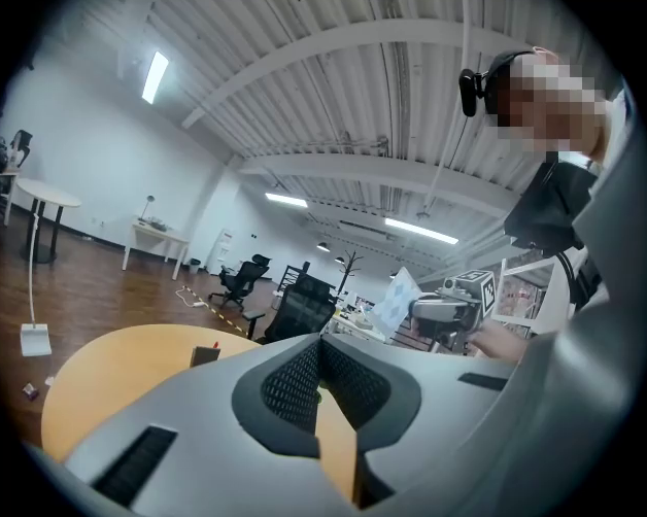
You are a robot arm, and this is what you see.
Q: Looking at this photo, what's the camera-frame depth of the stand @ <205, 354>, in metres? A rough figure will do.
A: The stand @ <205, 354> sits about 0.4 metres away.
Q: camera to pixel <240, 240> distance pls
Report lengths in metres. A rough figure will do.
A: It's 4.4 metres away.
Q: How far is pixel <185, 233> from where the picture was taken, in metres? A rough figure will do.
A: About 2.8 metres.
